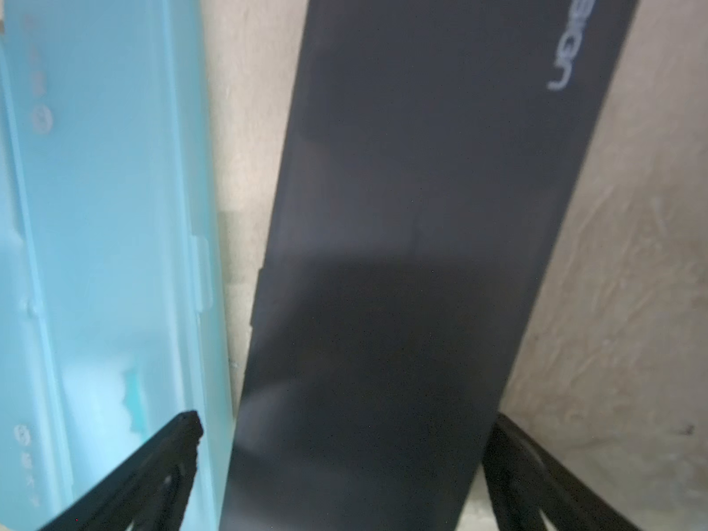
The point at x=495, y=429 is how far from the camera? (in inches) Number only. 3.6
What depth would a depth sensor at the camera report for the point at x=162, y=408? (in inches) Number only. 4.3
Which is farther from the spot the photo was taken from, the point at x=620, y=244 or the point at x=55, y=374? point at x=55, y=374
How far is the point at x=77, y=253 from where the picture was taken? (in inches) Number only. 4.3
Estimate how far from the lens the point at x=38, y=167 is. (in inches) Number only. 4.2
